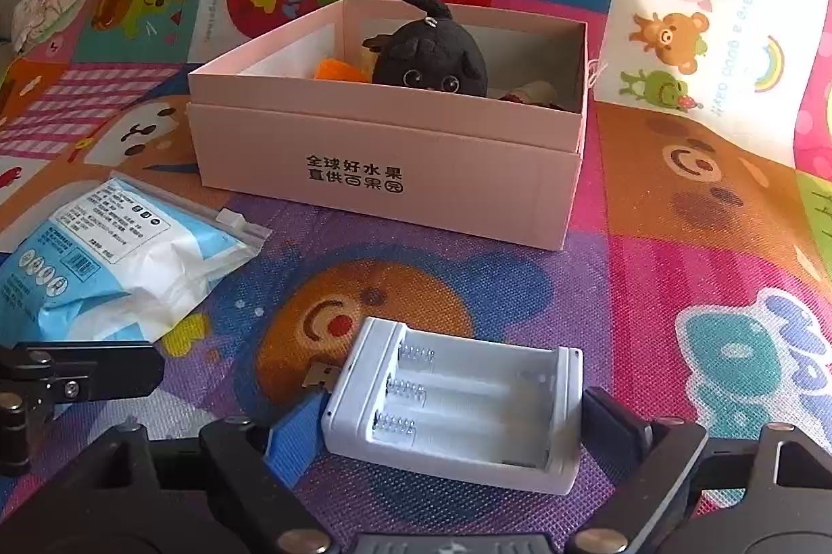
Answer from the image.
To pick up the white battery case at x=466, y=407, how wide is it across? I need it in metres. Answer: Roughly 0.041 metres
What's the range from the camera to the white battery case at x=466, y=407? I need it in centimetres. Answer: Roughly 13.9 centimetres
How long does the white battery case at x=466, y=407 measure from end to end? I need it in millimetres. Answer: Roughly 69 millimetres
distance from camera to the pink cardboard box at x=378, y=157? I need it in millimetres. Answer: Roughly 221 millimetres
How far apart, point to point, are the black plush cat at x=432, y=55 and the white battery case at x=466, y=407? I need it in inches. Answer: Roughly 8.0 inches
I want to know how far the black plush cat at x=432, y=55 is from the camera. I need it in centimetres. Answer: Roughly 26.4 centimetres
